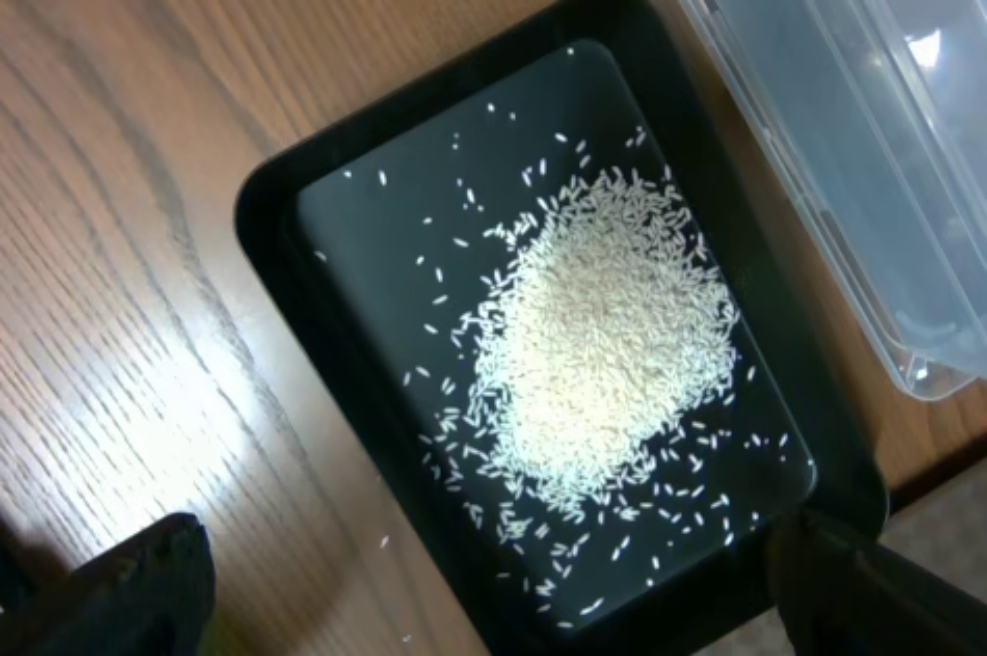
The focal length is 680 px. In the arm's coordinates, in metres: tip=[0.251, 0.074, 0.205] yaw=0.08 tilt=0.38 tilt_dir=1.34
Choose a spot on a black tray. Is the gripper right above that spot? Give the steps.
Black tray: pixel (580, 71)
Where the gripper would land: (427, 336)
Offset right in the image ≈ 0.067 m
Offset up in the image ≈ 0.118 m
Image right, in the arm's axes = (cos(yaw), sin(yaw)) = (cos(0.08), sin(0.08)) = (0.997, 0.080)
Image up, in the arm's axes = (-sin(yaw), cos(yaw)) = (-0.080, 0.997)
Move = offset right × image right + offset up × image up = 0.067 × (0.997, 0.080) + 0.118 × (-0.080, 0.997) = (0.057, 0.123) m
Target = tip + move = (0.251, 0.074) + (0.057, 0.123) = (0.308, 0.197) m
Distance to move = √(0.057² + 0.123²) = 0.136 m
Lined up (within 0.02 m)? 0.136 ≥ 0.02, so no
